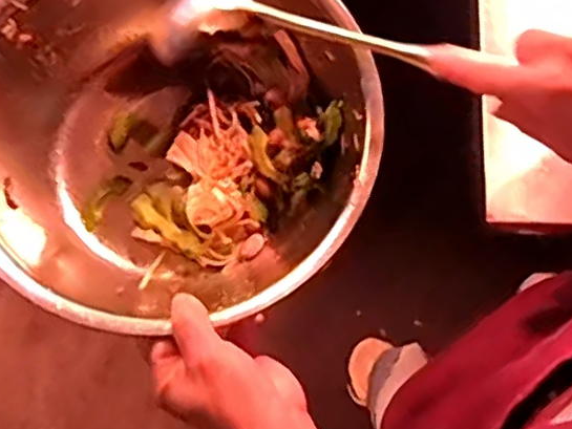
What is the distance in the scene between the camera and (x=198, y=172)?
1.781 ft

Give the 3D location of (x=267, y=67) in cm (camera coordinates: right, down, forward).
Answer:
(-1.5, -12.0, 54.9)

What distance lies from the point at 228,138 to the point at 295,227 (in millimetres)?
90

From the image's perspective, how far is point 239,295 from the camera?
0.532 meters

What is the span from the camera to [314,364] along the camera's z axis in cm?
140.8

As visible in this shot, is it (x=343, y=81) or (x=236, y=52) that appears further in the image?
(x=236, y=52)

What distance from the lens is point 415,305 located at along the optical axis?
140.6cm

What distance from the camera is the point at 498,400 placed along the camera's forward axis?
0.570 m

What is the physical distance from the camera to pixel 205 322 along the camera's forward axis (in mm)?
426

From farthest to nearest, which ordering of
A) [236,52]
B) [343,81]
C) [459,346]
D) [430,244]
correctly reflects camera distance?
1. [430,244]
2. [459,346]
3. [236,52]
4. [343,81]

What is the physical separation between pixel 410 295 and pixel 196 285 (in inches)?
37.14

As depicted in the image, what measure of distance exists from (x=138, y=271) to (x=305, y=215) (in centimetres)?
13.4

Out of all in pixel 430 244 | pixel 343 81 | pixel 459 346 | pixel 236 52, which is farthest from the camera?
pixel 430 244

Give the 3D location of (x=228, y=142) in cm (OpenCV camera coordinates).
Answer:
(-4.6, -5.9, 55.0)

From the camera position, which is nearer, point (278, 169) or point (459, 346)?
point (278, 169)

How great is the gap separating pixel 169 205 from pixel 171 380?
0.156 metres

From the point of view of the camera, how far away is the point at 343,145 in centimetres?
51.5

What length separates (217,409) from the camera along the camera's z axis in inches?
15.97

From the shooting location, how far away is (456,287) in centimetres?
138.4

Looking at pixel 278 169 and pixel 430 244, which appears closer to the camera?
pixel 278 169

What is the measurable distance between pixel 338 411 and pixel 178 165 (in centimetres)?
96.1

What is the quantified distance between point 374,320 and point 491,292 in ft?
0.794

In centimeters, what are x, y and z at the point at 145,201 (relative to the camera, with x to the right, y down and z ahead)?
(-10.8, -1.1, 53.5)
